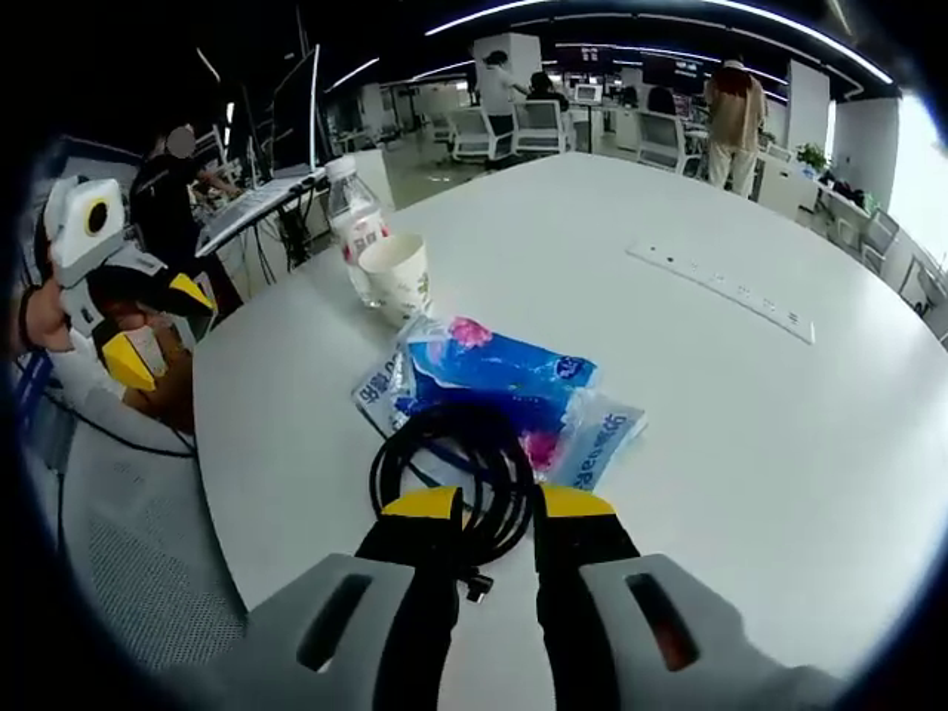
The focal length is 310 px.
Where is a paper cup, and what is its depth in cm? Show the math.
Pixel: (406, 265)
Opposite edges: (373, 290), (425, 265)
Apparent span = √((425 − 373)² + (290 − 265)²) = 58 px
Actual span ≈ 5.3 cm
Depth = focal length × actual span / apparent span = 310 × 5.3 / 58 = 28.3 cm
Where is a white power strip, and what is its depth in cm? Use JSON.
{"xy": [656, 255], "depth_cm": 37.2}
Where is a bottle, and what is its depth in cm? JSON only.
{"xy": [357, 221], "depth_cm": 27.6}
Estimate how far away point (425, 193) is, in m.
2.992
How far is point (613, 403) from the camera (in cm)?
21.7
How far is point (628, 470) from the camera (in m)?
0.187
